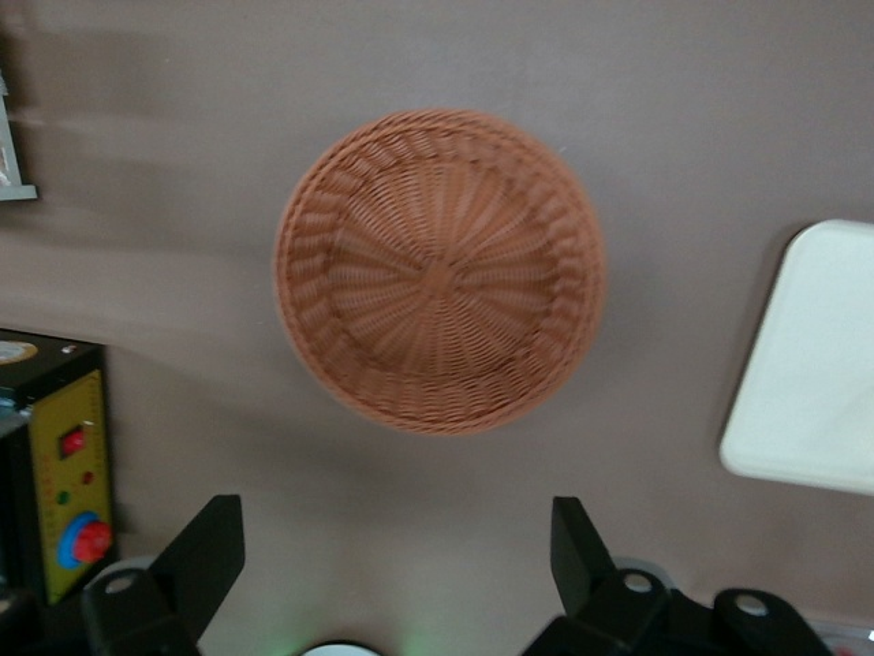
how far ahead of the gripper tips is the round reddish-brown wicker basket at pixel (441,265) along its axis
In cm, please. 35.9 cm ahead.
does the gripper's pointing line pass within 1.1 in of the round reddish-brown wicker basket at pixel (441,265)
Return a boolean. false
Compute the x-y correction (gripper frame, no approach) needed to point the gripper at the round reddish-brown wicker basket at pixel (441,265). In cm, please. Move 1.5 cm right and 6.0 cm up.
